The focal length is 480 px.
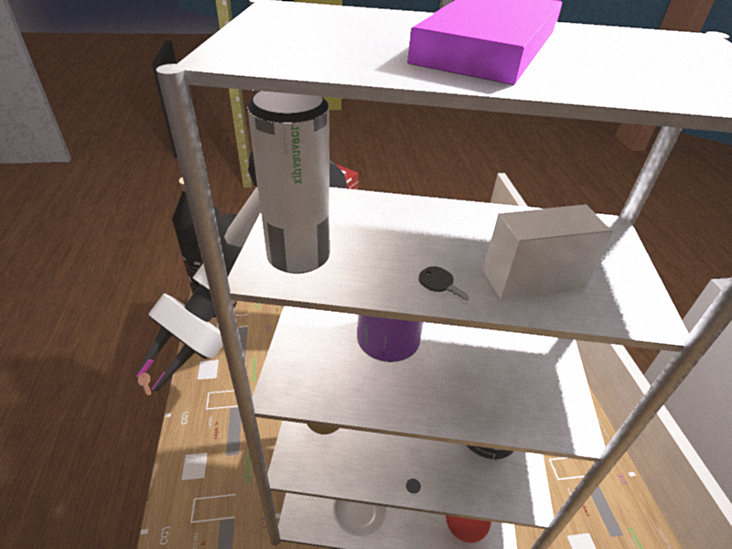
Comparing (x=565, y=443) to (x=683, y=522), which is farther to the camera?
(x=683, y=522)

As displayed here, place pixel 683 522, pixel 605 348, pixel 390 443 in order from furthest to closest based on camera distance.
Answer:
pixel 605 348 → pixel 683 522 → pixel 390 443

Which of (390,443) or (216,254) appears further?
(390,443)

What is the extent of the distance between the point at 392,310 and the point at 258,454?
271 mm

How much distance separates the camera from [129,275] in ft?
6.88

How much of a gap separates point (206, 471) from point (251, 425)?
0.37 meters

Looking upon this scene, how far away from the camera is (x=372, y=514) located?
722 millimetres

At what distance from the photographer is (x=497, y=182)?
1.31 m

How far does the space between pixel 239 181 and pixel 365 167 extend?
75.4 cm

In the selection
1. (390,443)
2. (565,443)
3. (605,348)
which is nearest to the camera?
(565,443)

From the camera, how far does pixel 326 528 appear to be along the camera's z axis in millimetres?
709

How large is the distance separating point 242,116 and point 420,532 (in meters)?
2.22

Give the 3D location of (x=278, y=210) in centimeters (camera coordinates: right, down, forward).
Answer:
(-6.3, -4.6, 34.1)

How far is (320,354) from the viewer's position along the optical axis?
534 millimetres

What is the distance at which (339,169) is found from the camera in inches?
25.73

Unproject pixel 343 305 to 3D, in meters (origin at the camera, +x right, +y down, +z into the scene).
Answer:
(-0.017, 0.023, 0.361)

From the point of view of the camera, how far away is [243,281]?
0.38 metres

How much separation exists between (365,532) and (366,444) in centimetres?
16.2

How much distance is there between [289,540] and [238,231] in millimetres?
461

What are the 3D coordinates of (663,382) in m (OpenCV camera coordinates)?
(0.230, 0.083, 0.367)

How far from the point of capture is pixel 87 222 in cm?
237.3

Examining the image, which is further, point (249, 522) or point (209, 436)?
point (209, 436)

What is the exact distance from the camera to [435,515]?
729 millimetres
